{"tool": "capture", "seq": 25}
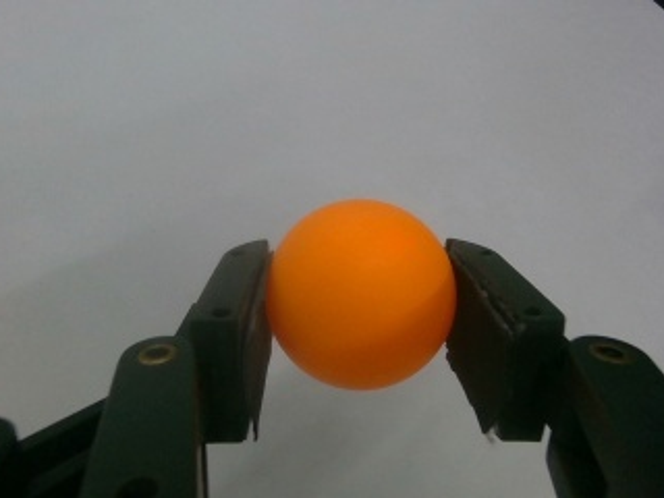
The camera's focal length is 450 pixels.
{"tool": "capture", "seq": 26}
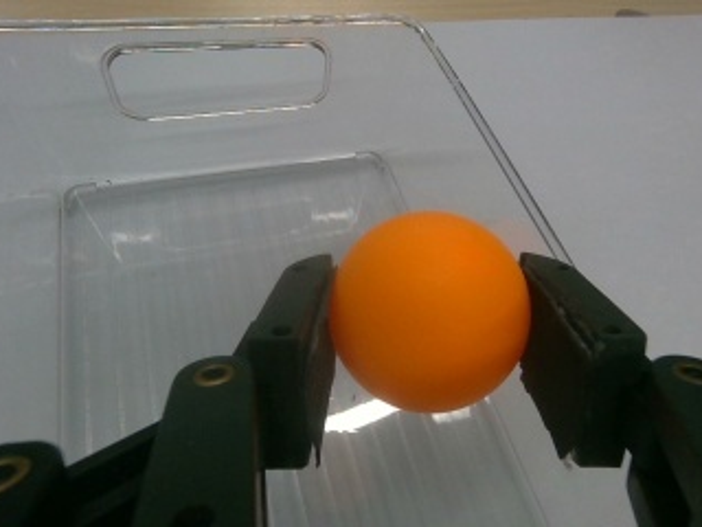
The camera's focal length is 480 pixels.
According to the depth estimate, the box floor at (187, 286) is 20.3cm from the camera.
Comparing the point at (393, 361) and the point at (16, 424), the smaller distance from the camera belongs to the point at (393, 361).
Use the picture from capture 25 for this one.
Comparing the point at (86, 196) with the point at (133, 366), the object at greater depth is the point at (86, 196).
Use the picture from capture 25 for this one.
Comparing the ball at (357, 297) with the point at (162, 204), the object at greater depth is the point at (162, 204).
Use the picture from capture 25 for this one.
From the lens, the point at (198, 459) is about 5.0cm away.
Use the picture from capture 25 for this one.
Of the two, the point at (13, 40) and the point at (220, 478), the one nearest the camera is the point at (220, 478).
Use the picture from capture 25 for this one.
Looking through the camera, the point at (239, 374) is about 7.2cm away.
